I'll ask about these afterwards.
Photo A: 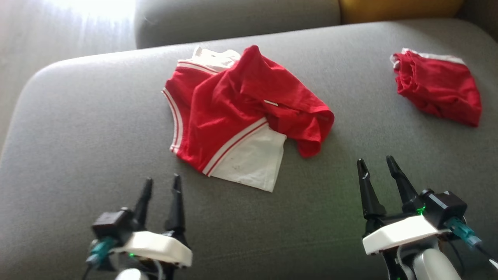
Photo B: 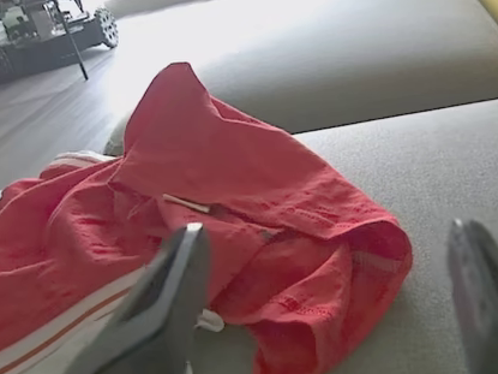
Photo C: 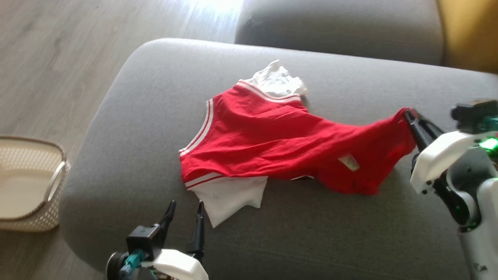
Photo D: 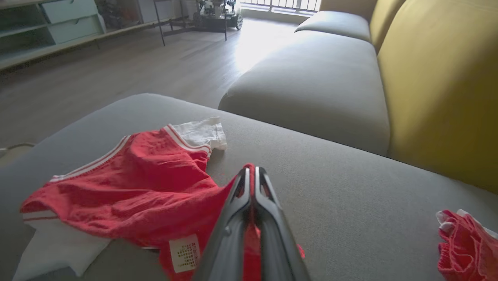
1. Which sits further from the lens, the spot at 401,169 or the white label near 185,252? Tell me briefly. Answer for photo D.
the spot at 401,169
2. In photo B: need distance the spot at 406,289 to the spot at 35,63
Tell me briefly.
Estimated: 273.7 cm.
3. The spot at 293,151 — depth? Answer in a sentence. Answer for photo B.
I'd estimate 36.6 cm.
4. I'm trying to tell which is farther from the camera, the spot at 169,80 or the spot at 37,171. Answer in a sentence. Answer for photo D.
The spot at 169,80 is more distant.
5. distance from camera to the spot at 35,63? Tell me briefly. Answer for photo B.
Close to 275.8 cm.
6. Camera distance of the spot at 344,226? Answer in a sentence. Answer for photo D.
I'd say 28.9 cm.
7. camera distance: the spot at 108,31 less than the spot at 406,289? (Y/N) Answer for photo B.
N
